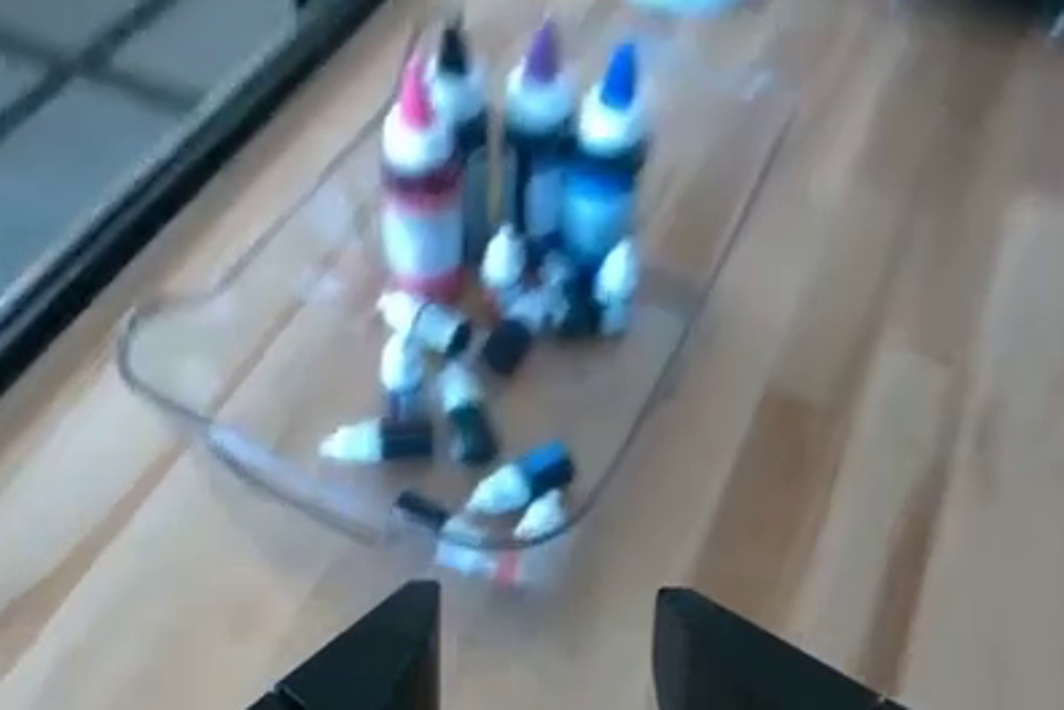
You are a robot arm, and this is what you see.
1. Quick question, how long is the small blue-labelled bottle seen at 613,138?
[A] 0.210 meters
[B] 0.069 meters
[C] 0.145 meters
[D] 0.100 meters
D
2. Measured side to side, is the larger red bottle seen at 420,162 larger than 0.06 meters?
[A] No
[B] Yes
A
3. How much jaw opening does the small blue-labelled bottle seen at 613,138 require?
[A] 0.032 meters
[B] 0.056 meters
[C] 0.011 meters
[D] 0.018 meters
A
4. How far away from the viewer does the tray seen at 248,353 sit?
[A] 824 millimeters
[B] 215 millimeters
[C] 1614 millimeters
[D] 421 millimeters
D
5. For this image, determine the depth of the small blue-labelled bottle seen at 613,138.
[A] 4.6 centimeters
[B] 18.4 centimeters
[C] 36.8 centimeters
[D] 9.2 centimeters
C
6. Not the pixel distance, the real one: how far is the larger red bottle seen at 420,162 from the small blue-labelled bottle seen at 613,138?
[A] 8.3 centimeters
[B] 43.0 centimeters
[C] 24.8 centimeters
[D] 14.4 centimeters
A
